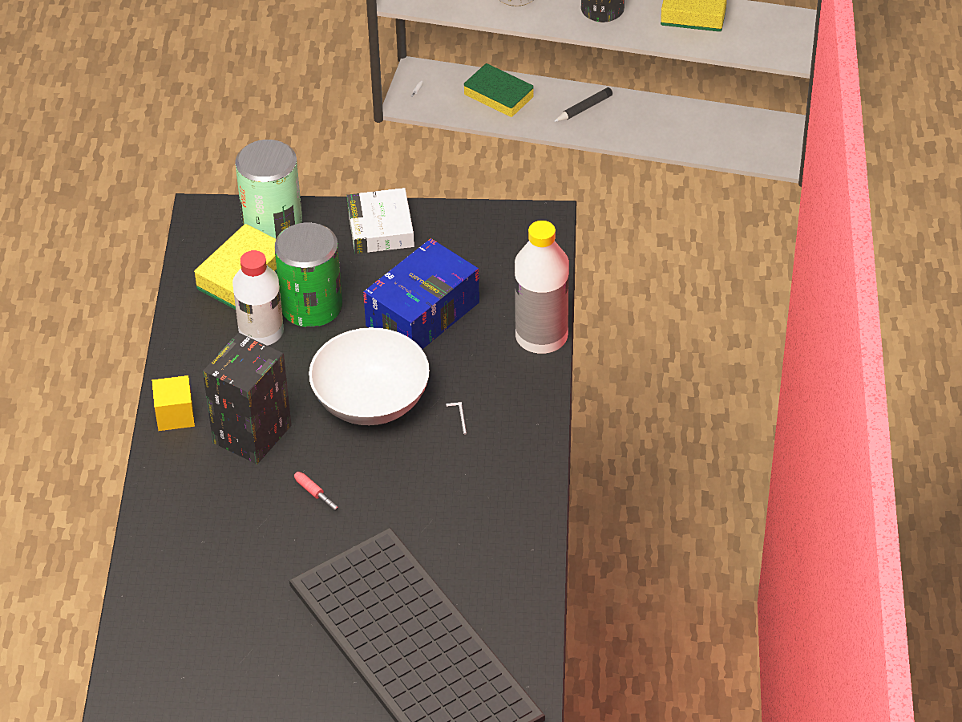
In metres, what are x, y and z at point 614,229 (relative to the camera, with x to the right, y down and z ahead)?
(0.226, -0.224, 4.316)

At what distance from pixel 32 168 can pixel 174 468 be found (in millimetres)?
1676

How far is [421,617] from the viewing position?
2719 millimetres

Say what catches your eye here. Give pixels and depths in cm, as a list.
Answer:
- bottle [541,291]: 291.9 cm
- bowl [369,375]: 297.1 cm

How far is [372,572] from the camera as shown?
9.064 feet

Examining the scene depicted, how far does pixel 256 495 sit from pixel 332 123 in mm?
1742

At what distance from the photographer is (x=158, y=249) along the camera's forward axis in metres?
4.300

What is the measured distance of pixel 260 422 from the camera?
285.3 centimetres

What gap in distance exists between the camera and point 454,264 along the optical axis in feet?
9.886

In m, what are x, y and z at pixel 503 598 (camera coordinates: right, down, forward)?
(0.025, 0.257, 2.755)

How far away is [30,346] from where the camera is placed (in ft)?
13.627

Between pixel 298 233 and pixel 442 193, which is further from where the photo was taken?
pixel 442 193

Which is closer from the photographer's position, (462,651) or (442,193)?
(462,651)

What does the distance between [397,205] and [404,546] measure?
52.3 centimetres

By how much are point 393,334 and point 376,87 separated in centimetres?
155.3

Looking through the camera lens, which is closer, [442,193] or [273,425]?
[273,425]

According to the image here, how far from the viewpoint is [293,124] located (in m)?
4.505

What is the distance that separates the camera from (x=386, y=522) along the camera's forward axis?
9.281ft
